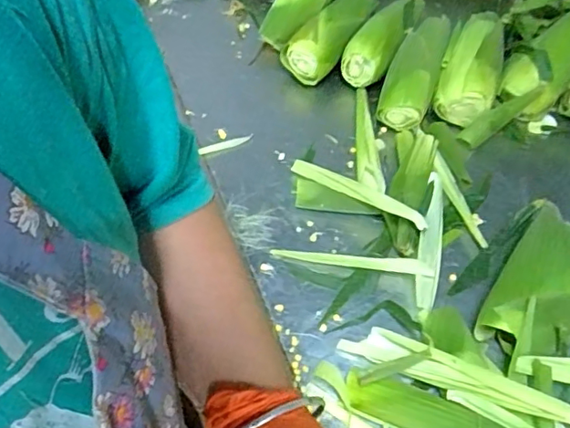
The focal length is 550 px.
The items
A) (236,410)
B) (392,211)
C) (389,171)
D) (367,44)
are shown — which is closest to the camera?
(236,410)

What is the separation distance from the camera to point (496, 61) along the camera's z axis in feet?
2.429

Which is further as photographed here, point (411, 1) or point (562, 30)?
point (411, 1)

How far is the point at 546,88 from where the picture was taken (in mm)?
727

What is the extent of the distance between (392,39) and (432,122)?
13.3 cm

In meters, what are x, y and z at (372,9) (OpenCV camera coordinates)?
(0.138, -0.322, 0.870)

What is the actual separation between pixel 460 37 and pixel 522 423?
1.627 ft

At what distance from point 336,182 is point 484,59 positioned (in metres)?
0.271

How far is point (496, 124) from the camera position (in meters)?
0.745

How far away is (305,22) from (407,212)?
0.371 meters

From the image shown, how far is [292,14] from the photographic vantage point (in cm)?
84.3

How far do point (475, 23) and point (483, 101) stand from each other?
140mm

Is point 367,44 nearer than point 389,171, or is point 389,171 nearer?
point 389,171

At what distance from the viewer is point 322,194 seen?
0.691m

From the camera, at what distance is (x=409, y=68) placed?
75.0 centimetres

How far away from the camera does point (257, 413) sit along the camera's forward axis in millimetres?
310

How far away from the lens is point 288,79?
829 millimetres

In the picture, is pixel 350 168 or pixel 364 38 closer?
pixel 350 168

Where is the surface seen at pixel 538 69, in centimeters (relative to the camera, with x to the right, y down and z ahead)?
(34.1, -19.4, 74.3)

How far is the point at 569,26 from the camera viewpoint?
2.495 feet

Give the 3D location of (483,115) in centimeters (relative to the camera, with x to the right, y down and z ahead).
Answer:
(26.6, -13.2, 73.9)

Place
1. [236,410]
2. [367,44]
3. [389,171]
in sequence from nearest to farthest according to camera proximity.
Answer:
[236,410] < [389,171] < [367,44]

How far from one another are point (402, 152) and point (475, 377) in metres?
0.291
